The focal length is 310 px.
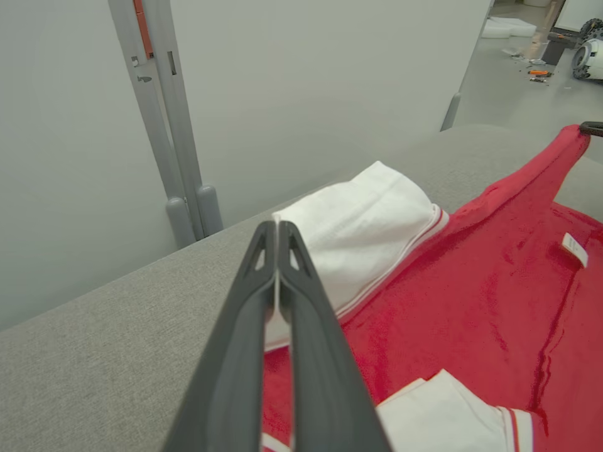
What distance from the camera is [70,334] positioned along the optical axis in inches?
9.97

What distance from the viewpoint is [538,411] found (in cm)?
23.6

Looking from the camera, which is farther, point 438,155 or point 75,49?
point 438,155

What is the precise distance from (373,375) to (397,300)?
0.265ft

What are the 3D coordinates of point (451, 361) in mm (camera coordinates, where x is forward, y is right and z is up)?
(263, 121, -110)

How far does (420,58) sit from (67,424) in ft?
3.169

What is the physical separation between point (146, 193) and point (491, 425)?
570 millimetres

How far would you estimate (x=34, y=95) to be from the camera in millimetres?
359

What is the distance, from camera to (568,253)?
1.199 ft

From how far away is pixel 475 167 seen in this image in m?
0.518

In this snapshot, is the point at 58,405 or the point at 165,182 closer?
the point at 58,405

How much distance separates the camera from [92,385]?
222mm

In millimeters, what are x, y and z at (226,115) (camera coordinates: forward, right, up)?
(560, -142, 209)

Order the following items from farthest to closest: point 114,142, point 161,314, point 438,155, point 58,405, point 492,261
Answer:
point 438,155
point 114,142
point 492,261
point 161,314
point 58,405

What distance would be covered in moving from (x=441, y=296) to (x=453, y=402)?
0.100 m

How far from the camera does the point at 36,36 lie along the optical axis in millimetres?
328

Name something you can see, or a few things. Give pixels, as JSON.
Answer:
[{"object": "peak", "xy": [569, 150]}]

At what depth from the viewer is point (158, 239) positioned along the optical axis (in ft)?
2.059
